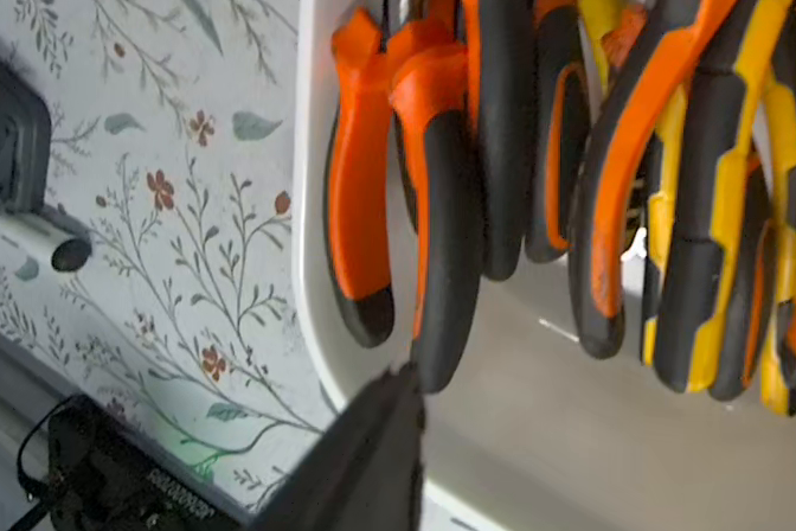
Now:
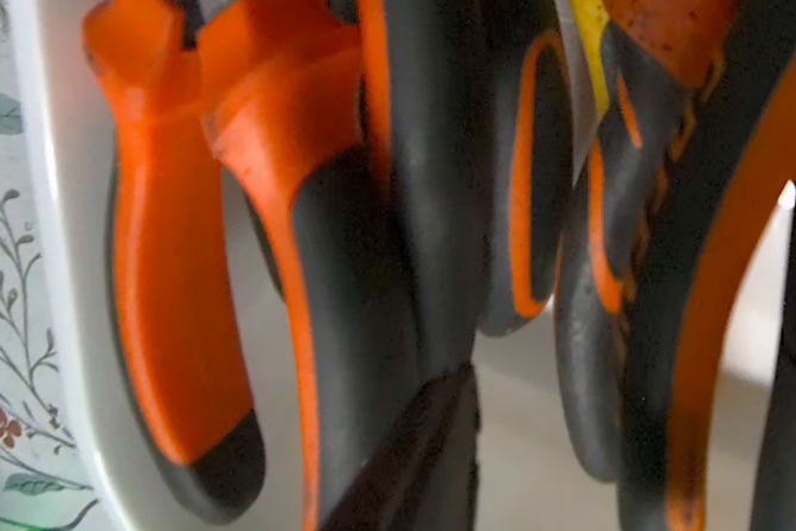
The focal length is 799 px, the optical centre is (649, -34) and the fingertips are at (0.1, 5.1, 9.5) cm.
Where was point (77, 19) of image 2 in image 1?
[329, 34]
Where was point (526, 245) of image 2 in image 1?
[556, 196]
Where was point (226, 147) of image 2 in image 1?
[395, 98]
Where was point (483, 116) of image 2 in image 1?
[532, 102]
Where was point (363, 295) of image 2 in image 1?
[457, 187]
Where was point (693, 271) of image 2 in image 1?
[609, 164]
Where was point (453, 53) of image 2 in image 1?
[515, 62]
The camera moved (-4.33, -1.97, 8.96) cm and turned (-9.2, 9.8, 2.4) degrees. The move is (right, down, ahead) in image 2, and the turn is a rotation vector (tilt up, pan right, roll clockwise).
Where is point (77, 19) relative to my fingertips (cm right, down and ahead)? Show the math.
Match in image 1: (329, 34)
Lens distortion: small
With the camera's turn undone = (329, 34) rotated by (9.2, -9.8, -2.4) degrees = (159, -77)
Disparity in y = -77 - 19 = -96 px
Pixels from centre = -77 - (-34) = -43 px
Depth = (focal length * move down - pixels from centre * move ahead) / disparity = (799 * (-1.97) - (-43) * 8.96) / (-96) = (-1574.03 - (-385.28)) / (-96) = -1188.75 / (-96) = 12.4 cm
Right of the camera = (x - centre x) * depth / focal length = (77 - 649) * 12.4 / 799 = -8.9 cm
Down from the camera = (y - centre y) * depth / focal length = (19 - (-34)) * 12.4 / 799 = 0.8 cm
Offset = (right, down, depth) - fingertips = (-8.9, 0.8, 12.4) - (0.1, 5.1, 9.5) = (-9.0, -4.3, 2.9) cm
Between the fingers? no
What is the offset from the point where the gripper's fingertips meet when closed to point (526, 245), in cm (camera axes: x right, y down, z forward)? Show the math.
Match in image 1: (556, 196)
Lens distortion: small
With the camera's turn undone = (556, 196) rotated by (9.2, -9.8, -2.4) degrees = (426, 74)
Disparity in y = 74 - 245 = -171 px
Pixels from centre = 74 - (-34) = 108 px
Depth = (focal length * move down - pixels from centre * move ahead) / disparity = (799 * (-1.97) - 108 * 8.96) / (-171) = (-1574.03 - 967.68) / (-171) = -2541.71 / (-171) = 14.9 cm
Right of the camera: about -2.3 cm
Down from the camera: about 4.9 cm
Offset = (right, down, depth) - fingertips = (-2.3, 4.9, 14.9) - (0.1, 5.1, 9.5) = (-2.4, -0.2, 5.4) cm
Between the fingers? no
